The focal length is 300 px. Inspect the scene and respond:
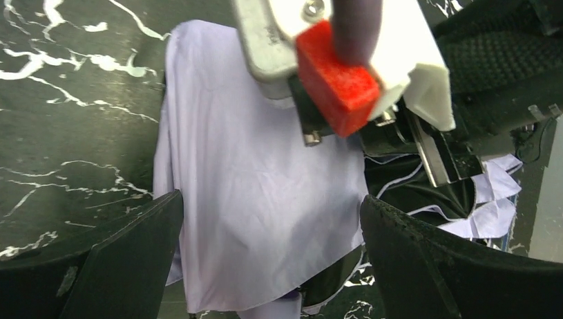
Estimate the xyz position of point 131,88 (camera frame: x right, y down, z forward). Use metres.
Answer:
(-0.089, -0.042, 0.175)

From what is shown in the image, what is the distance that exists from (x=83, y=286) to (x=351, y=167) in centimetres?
11.7

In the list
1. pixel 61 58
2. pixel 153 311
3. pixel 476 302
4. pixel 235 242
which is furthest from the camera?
pixel 61 58

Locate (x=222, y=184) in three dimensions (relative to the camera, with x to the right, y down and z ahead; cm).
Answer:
(-2.8, 1.2, 14.1)

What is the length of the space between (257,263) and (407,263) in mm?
66

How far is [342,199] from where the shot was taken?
0.146 metres

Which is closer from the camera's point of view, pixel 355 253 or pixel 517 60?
pixel 517 60

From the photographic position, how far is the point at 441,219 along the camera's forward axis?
232 mm

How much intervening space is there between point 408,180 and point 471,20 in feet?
0.390

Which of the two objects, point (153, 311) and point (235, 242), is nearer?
point (153, 311)

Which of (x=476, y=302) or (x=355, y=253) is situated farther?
(x=355, y=253)

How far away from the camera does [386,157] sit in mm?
213

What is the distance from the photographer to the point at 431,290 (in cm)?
8.2

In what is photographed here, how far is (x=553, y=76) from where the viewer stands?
0.335ft

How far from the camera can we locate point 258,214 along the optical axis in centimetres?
13.7

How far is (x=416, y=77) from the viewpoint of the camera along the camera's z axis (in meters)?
0.077

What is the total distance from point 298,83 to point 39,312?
7.5 cm

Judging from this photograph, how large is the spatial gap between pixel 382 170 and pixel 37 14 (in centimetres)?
22.4

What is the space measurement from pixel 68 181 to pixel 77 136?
26 millimetres

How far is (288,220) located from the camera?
138mm

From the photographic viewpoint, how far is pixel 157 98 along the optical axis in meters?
0.182

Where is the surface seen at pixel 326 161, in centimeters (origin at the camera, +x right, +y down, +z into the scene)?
(2.1, 0.1, 14.3)

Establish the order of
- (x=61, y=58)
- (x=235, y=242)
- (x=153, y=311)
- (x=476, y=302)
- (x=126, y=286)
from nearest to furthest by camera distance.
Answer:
1. (x=476, y=302)
2. (x=126, y=286)
3. (x=153, y=311)
4. (x=235, y=242)
5. (x=61, y=58)
